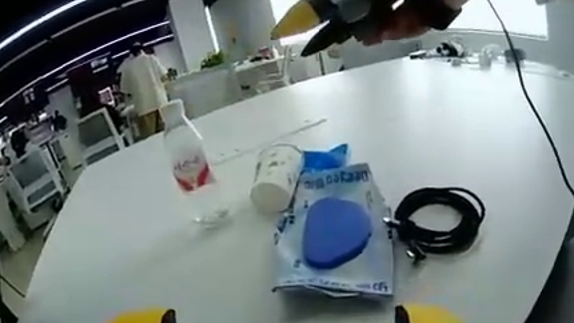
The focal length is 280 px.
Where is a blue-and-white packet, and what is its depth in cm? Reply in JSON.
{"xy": [366, 275], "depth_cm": 24.3}
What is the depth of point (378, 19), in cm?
23.9
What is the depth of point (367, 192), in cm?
34.5
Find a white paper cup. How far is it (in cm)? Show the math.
Position in the image: (280, 162)
Endpoints: (267, 212), (284, 145)
Apparent size = √((284 - 267)² + (212 - 145)²) = 69 px
True size ≈ 9.7 cm
Depth = focal length · true size / apparent size = 280 · 9.7 / 69 = 39.4 cm
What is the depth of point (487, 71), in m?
0.92
